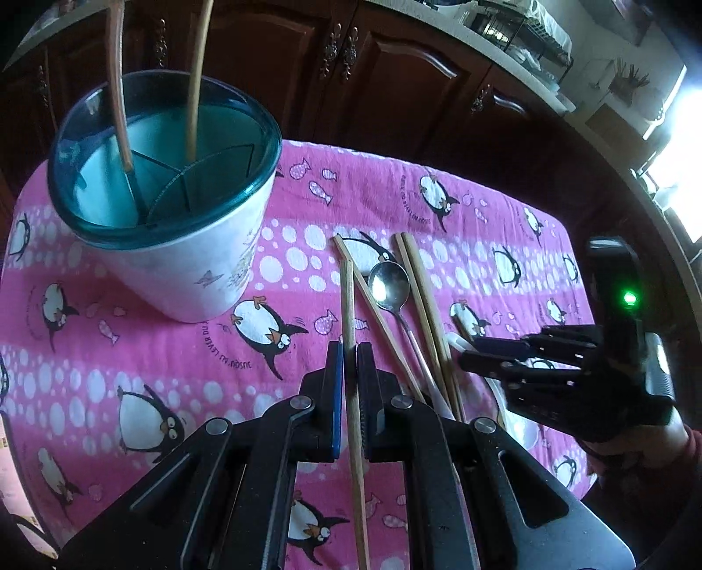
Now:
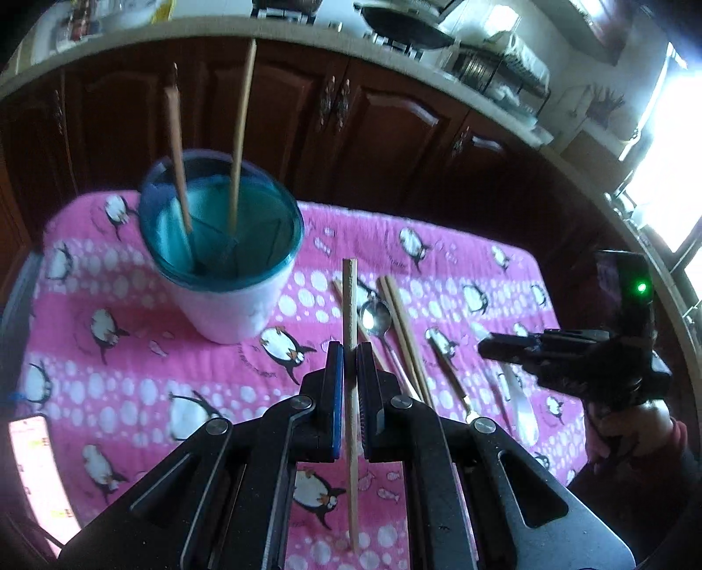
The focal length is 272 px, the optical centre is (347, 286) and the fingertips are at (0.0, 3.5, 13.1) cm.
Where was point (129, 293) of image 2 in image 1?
[82, 262]
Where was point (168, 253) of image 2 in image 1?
[103, 206]
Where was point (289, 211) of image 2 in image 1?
[263, 131]
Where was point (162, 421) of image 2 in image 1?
[110, 423]
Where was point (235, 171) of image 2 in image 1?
[194, 85]
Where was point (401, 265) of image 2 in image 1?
[421, 221]
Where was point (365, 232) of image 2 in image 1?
[376, 175]
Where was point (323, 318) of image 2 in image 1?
[318, 286]
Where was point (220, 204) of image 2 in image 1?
[177, 134]
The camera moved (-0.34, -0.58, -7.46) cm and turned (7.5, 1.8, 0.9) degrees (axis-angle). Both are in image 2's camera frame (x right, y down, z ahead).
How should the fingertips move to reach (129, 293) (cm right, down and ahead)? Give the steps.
In image 1: (82, 262)
Lens distortion: too large to triangulate
Depth ~ 21.2 cm
Right of the camera ~ -22.3 cm
Down from the camera ~ 0.7 cm
From the fingertips = (right, down, depth) - fingertips = (-22.3, 0.7, 21.2) - (0.0, 3.5, 13.1) = (-22.3, -2.8, 8.1) cm
Between the fingers? no
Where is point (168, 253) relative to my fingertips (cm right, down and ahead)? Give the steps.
In image 1: (103, 206)
Lens distortion: too large to triangulate
Depth ~ 16.9 cm
Right of the camera ~ -13.3 cm
Down from the camera ~ -2.5 cm
From the fingertips = (right, down, depth) - fingertips = (-13.3, -2.5, 16.9) - (0.0, 3.5, 13.1) = (-13.3, -6.0, 3.8) cm
Between the fingers? no
